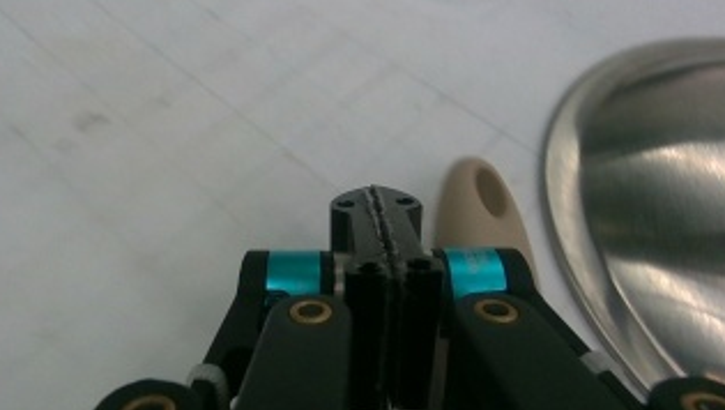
From where the picture was taken, the spatula located at (479,201) is about 9.8 cm away.
From where the picture was taken, the spot at (456,116) is about 14.7 cm away.
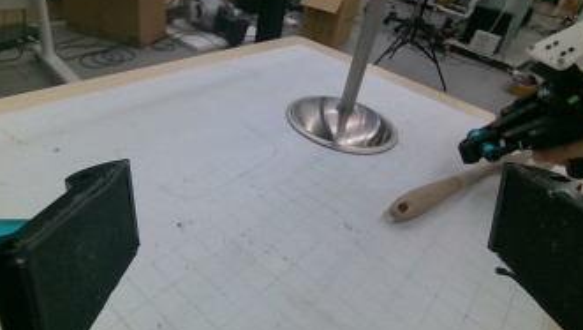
From where the picture was taken, the wooden handle located at (439,195) is about 39.1 cm away.
From where the picture was taken, the spot at (196,182) is about 35.6 cm away.
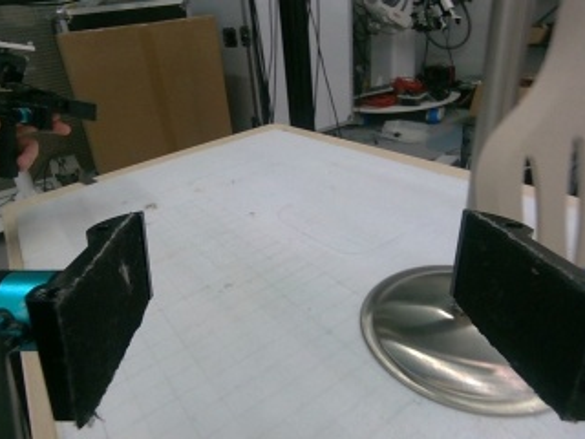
From where the picture was taken, the spot at (366,348) is about 29.1 cm away.
From where the picture was taken, the spot at (247,220) is about 48.1 cm away.
